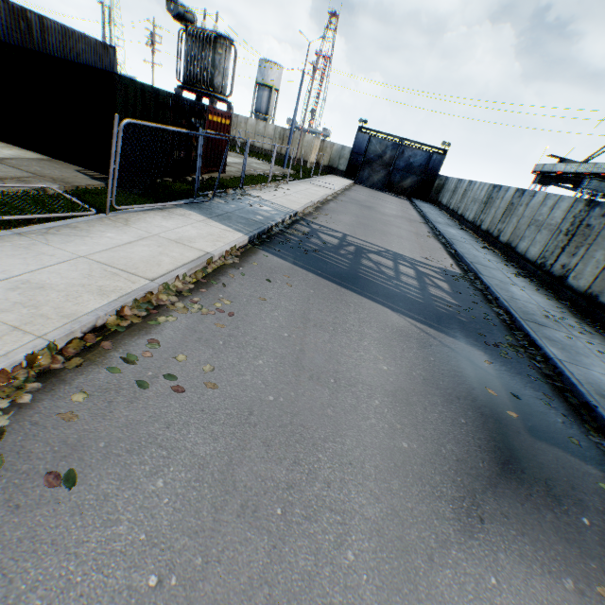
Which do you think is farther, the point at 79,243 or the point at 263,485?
the point at 79,243

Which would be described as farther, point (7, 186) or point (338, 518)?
point (7, 186)

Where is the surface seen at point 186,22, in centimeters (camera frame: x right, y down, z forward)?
(-642, -1553, 1677)

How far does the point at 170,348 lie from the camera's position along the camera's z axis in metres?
4.07

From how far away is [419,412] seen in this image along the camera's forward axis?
420cm

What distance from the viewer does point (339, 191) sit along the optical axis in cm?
2588

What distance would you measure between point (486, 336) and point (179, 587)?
7.25 m

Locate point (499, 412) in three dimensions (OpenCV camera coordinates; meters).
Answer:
(3.03, 1.69, 4.65)

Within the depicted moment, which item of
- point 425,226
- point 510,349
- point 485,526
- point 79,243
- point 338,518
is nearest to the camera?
point 338,518

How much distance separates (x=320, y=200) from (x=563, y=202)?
38.1 feet

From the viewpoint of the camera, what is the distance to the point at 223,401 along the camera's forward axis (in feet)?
11.6

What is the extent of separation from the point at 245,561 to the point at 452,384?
4.02 m

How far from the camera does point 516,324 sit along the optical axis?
26.3 ft

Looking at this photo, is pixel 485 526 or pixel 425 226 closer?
pixel 485 526

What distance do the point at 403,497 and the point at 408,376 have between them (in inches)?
82.9

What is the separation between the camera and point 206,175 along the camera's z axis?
15289mm

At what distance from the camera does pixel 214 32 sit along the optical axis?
16.0 metres

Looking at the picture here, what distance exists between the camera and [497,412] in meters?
4.64

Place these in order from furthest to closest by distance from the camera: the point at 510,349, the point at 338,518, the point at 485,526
the point at 510,349, the point at 485,526, the point at 338,518

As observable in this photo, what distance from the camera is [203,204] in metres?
10.2

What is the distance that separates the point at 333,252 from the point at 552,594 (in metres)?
8.35

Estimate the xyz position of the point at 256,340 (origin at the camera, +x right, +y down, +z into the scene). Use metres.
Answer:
(-0.71, 0.59, 4.70)

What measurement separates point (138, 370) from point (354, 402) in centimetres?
274
